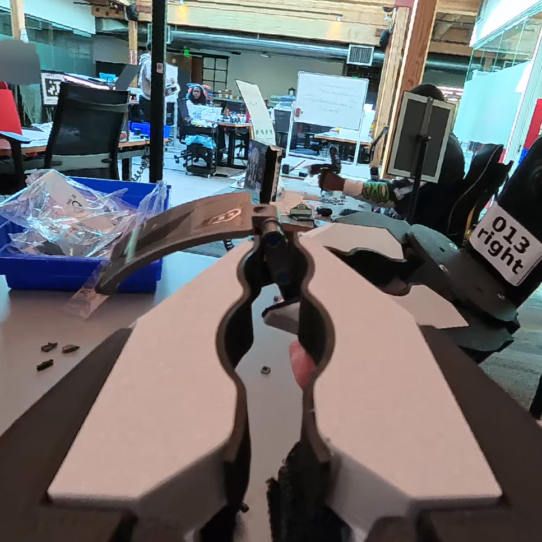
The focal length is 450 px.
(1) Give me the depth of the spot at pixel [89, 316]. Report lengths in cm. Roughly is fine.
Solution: Approximately 55 centimetres.
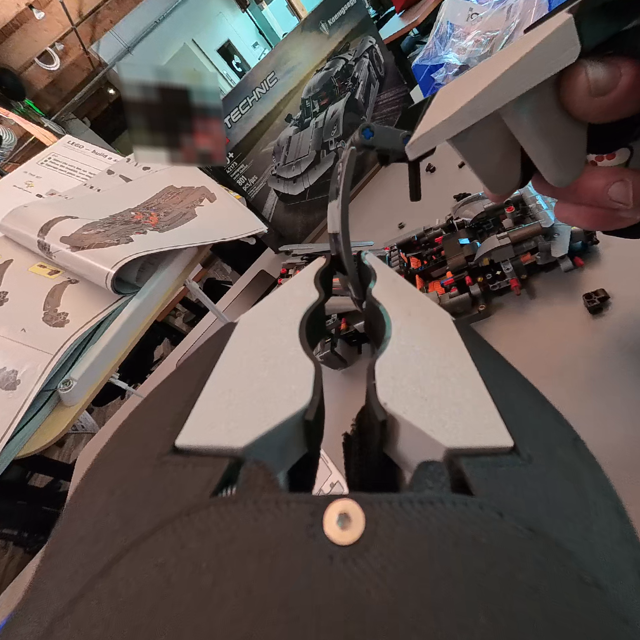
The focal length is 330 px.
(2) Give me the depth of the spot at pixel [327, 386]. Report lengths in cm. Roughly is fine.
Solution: Approximately 37 centimetres.
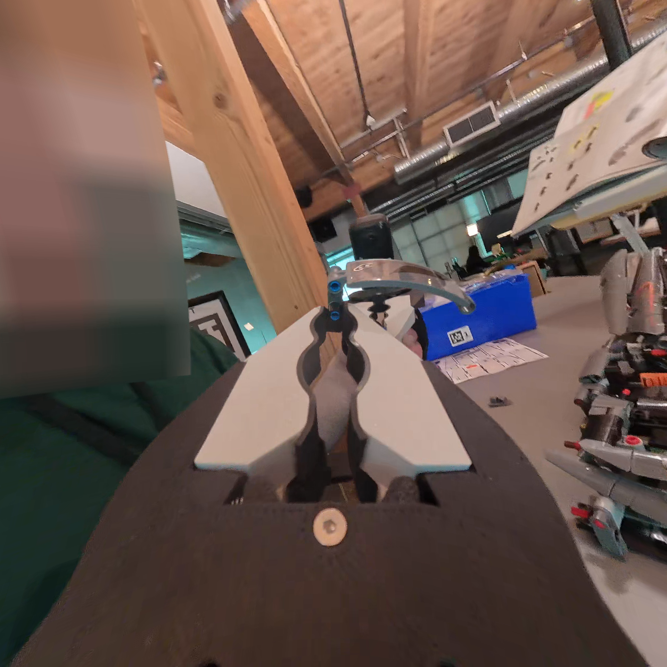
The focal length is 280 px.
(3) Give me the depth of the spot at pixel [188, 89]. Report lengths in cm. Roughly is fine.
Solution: Approximately 78 centimetres.
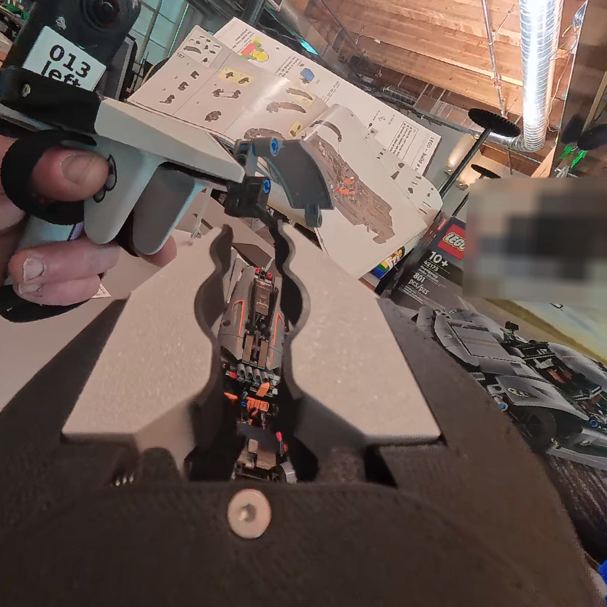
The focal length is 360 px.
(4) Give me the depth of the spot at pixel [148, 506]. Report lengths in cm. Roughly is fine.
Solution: Approximately 5 centimetres.
